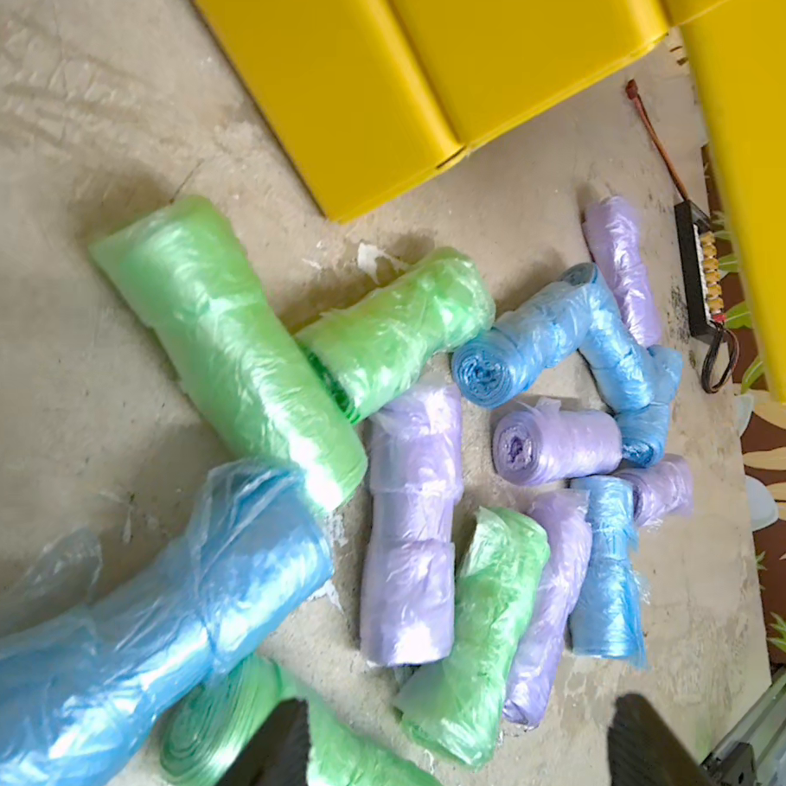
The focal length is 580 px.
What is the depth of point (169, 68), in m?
0.207
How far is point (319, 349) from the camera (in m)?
0.205
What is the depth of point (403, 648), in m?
0.219
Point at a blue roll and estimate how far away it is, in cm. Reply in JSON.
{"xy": [39, 714], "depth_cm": 12.7}
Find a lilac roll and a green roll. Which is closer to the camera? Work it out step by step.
Lilac roll: at (408, 577), depth ≈ 22.2 cm
Green roll: at (177, 267), depth ≈ 16.8 cm
Compare the depths: 16.8 < 22.2
Answer: green roll
